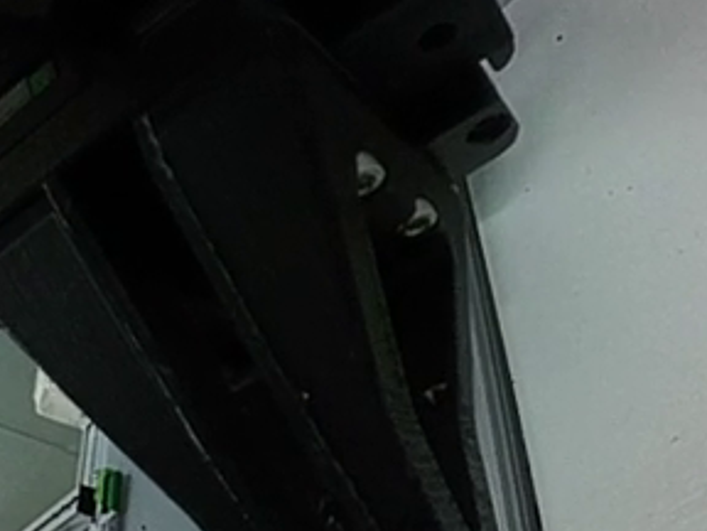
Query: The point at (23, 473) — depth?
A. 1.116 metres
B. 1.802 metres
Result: B
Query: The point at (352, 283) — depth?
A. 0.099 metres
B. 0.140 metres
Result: A
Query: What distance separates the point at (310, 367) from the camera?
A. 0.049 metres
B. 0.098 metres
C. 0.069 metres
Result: B
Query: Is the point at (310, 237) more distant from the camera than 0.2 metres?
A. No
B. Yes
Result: A
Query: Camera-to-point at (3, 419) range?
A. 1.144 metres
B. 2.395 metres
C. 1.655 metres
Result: C
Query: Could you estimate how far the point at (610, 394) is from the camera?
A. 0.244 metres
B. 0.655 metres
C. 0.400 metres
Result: C
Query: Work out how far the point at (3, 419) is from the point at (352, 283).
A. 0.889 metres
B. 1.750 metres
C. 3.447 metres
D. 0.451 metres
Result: B
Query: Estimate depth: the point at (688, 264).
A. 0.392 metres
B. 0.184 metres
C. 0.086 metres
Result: A
